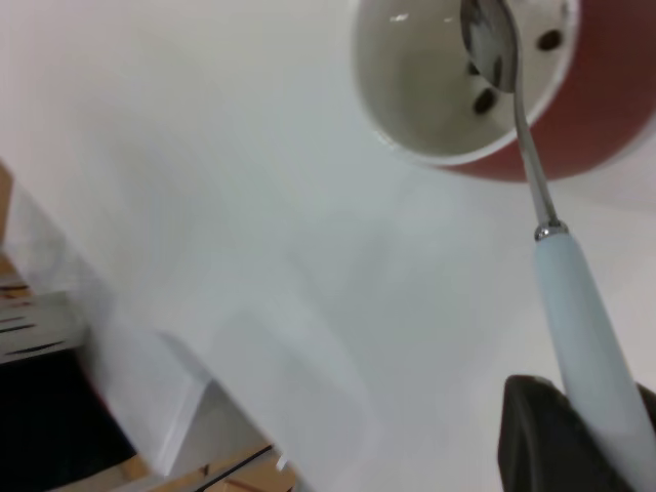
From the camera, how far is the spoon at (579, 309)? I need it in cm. 10.6
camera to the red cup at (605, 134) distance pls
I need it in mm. 213
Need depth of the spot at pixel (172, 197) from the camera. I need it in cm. 45.0
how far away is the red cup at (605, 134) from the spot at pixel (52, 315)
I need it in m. 1.206
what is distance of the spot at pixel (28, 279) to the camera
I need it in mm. 1388
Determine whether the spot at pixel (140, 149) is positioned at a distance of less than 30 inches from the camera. Yes.
